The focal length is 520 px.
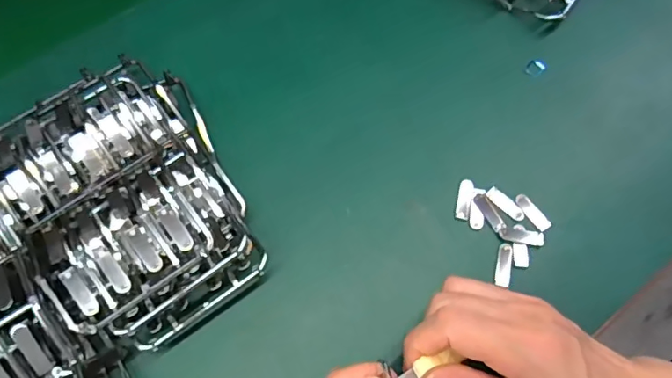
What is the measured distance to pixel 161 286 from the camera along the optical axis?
11.17 inches

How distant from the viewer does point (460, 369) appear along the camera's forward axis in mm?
238

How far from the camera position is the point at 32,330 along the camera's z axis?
0.877 feet

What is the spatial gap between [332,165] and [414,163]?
0.186ft

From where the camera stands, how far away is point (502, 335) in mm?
235

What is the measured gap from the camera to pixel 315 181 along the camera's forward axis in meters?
0.343

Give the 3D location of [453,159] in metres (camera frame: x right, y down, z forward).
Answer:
(0.081, -0.020, 0.356)

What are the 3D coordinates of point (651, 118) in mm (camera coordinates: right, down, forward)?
(227, -51, 373)

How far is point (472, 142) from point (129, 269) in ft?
0.769

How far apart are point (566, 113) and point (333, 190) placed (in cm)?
18.1

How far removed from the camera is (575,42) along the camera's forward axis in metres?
0.393

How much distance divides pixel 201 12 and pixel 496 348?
31.8 centimetres

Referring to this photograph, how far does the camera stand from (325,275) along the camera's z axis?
1.052 feet

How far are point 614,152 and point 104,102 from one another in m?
0.344

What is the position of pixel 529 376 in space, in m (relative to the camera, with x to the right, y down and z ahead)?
(0.087, 0.084, 0.231)

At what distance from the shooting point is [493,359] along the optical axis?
23.5 cm

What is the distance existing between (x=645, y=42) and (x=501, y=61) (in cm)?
12.1

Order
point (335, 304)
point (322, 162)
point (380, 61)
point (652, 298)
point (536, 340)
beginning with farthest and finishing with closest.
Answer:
point (652, 298) → point (380, 61) → point (322, 162) → point (335, 304) → point (536, 340)

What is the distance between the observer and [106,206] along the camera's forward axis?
30.0 centimetres

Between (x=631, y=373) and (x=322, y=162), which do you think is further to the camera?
(x=322, y=162)

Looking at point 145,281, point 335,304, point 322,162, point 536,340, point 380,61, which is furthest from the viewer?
point 380,61

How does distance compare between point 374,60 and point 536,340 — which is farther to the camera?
point 374,60

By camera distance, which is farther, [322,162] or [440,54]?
[440,54]
